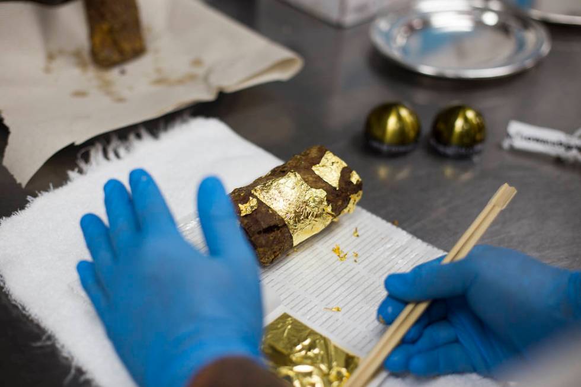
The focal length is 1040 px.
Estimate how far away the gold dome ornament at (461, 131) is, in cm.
62.8
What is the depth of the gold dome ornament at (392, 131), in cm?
63.0
